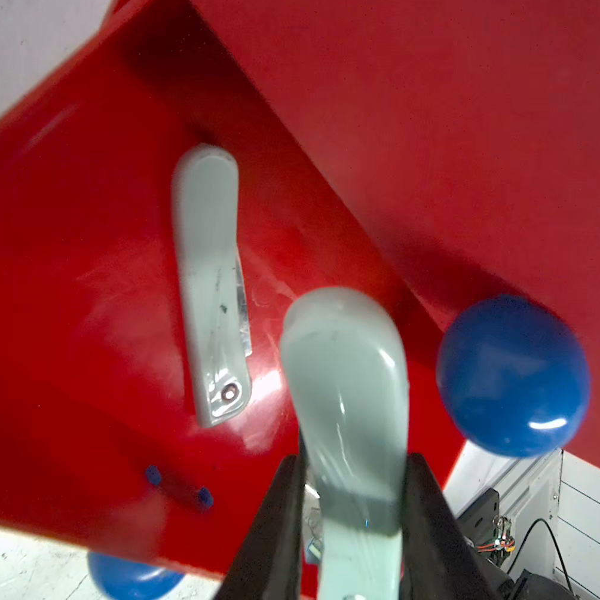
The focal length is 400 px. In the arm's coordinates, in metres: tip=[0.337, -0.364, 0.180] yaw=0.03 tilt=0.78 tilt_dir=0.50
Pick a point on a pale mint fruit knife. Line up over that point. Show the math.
Pale mint fruit knife: pixel (345, 379)
Spot straight below the gripper: (336, 470)
Gap right in the image: about -0.006 m, after correcting for the viewing angle (in raw pixels, the point is right of the landing spot)
Gap up in the image: about 0.027 m
Image right, in the arm's axes = (cos(yaw), sin(yaw)) = (cos(0.03), sin(0.03)) = (1.000, 0.030)
Image up, in the arm's axes = (-sin(yaw), cos(yaw)) = (-0.030, 1.000)
Move = gap right * image right + gap up * image up = -0.006 * (1.000, 0.030) + 0.027 * (-0.030, 1.000) = (-0.007, 0.027) m
Goal = tip + move = (0.337, -0.364) + (-0.007, 0.027) = (0.330, -0.337) m
Distance to move = sqrt((-0.007)^2 + 0.027^2) = 0.028 m
Already lined up (within 0.02 m)? 0.028 >= 0.02, so no
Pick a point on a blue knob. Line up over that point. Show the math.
Blue knob: pixel (512, 373)
Spot straight below the gripper: (336, 470)
Gap right in the image: about 0.011 m
Gap up in the image: about 0.032 m
Image right, in the arm's axes = (cos(yaw), sin(yaw)) = (cos(0.03), sin(0.03)) = (1.000, 0.030)
Image up, in the arm's axes = (-sin(yaw), cos(yaw)) = (-0.030, 1.000)
Move = gap right * image right + gap up * image up = 0.011 * (1.000, 0.030) + 0.032 * (-0.030, 1.000) = (0.010, 0.032) m
Goal = tip + move = (0.337, -0.364) + (0.010, 0.032) = (0.347, -0.332) m
Distance to move = sqrt(0.010^2 + 0.032^2) = 0.034 m
Already lined up (within 0.02 m)? 0.034 >= 0.02, so no
